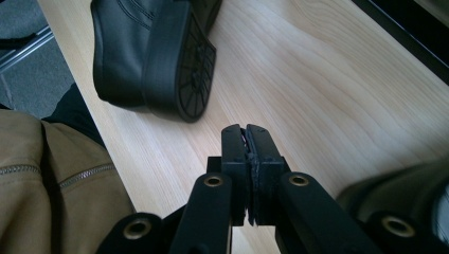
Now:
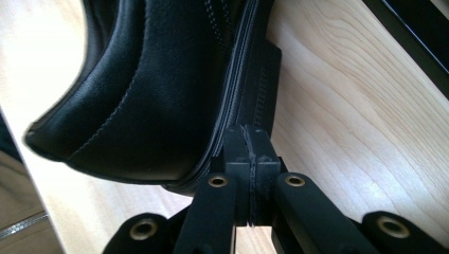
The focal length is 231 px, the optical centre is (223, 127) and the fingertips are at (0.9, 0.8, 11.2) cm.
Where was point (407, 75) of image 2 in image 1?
[384, 45]
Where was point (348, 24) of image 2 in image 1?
[326, 5]
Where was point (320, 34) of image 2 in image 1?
[303, 14]
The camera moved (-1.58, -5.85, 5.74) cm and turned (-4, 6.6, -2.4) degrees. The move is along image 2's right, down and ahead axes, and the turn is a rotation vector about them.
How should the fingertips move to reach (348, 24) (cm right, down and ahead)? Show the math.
Same point in image 1: (326, 5)
Lens distortion: small
With the camera's turn undone = (326, 5) rotated by (4, -6.6, 2.4) degrees = (304, -6)
Parallax in x = 304 - 348 = -44 px
Pixels from centre = 304 - 223 = 81 px
Depth = (focal length * move right - pixels from centre * move ahead) / parallax = (231 * (-1.58) - 81 * 5.74) / (-44) = (-364.98 - 464.94) / (-44) = -829.92 / (-44) = 18.9 cm
Right of the camera: about 10.4 cm
Down from the camera: about -8.5 cm
From the fingertips = (right, down, depth) - fingertips = (10.4, -8.5, 18.9) - (0.9, 0.8, 11.2) = (9.5, -9.3, 7.7) cm
If I closed now, would that point be between the fingertips? no
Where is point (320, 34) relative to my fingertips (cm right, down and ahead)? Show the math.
Same point in image 1: (303, 14)
Lens distortion: small
With the camera's turn undone = (303, 14) rotated by (4, -6.6, 2.4) degrees = (281, 1)
Parallax in x = 281 - 320 = -39 px
Pixels from centre = 281 - 223 = 58 px
Depth = (focal length * move right - pixels from centre * move ahead) / parallax = (231 * (-1.58) - 58 * 5.74) / (-39) = (-364.98 - 332.92) / (-39) = -697.9 / (-39) = 17.9 cm
Right of the camera = (x - centre x) * depth / focal length = (320 - 223) * 17.9 / 231 = 7.5 cm
Down from the camera = (y - centre y) * depth / focal length = (34 - 127) * 17.9 / 231 = -7.2 cm
From the fingertips = (right, down, depth) - fingertips = (7.5, -7.2, 17.9) - (0.9, 0.8, 11.2) = (6.6, -8.0, 6.7) cm
If I closed now, would that point be between the fingertips? no
